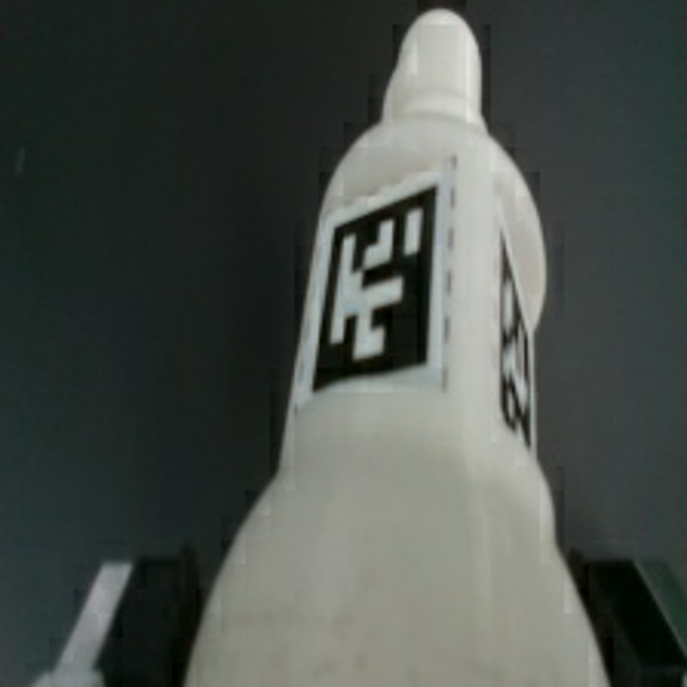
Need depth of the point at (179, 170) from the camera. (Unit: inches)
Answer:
The point at (179, 170) is at a depth of 6.9 inches.
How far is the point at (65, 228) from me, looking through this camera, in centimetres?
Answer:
The point at (65, 228) is at a depth of 16.5 centimetres.
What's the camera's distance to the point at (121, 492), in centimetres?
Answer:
From where the picture was taken, the point at (121, 492) is about 15.9 centimetres away.
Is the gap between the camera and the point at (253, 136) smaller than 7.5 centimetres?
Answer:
no
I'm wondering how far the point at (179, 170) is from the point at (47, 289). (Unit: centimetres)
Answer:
Between the point at (47, 289) and the point at (179, 170), the distance is 4.8 centimetres.
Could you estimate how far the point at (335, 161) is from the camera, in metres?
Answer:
From the viewpoint of this photo, the point at (335, 161) is 0.184 metres away.
